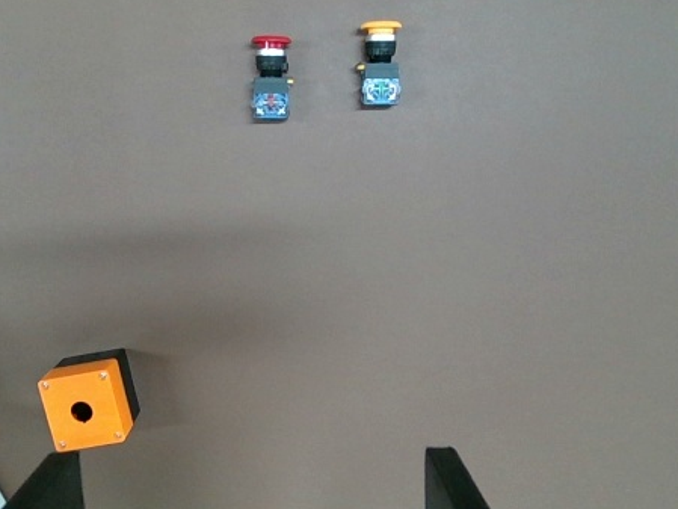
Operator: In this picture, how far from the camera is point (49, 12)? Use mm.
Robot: Maybe 542 millimeters.
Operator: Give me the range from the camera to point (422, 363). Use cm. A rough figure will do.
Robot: 64 centimeters from the camera.
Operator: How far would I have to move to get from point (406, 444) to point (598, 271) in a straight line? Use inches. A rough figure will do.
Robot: It comes to 11 inches.
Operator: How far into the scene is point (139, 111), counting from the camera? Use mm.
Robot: Somewhere near 568 millimeters.
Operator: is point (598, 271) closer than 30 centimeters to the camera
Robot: No
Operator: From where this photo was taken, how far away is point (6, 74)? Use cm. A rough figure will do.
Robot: 55 centimeters or so.
